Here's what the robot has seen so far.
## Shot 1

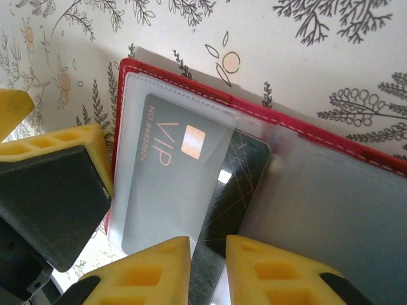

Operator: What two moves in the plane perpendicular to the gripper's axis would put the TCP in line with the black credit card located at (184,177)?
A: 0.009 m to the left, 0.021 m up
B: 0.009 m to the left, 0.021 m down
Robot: A: 0.009 m to the left, 0.021 m up
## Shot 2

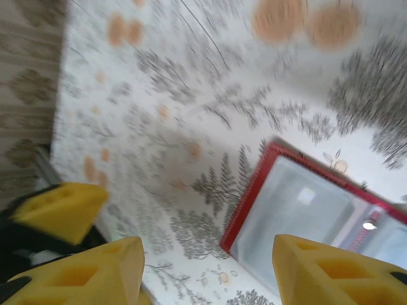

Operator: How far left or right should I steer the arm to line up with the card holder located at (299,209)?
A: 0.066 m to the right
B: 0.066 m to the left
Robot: A: 0.066 m to the right
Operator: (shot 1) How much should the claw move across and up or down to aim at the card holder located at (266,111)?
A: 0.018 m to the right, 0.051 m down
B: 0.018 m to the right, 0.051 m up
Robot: B: 0.018 m to the right, 0.051 m up
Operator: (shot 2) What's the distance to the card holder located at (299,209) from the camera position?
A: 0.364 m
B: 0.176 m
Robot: B: 0.176 m
